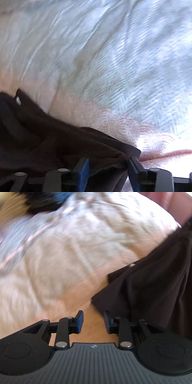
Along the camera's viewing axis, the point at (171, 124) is 0.200 metres out.
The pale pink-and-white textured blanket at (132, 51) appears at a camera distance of 0.284 metres.
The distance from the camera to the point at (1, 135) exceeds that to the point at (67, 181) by 0.190 metres.
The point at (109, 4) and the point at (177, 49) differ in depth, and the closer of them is the point at (177, 49).
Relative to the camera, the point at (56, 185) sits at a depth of 0.077 metres.
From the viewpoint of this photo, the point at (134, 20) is 0.309 metres away.
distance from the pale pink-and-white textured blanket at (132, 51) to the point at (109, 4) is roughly 0.170 metres
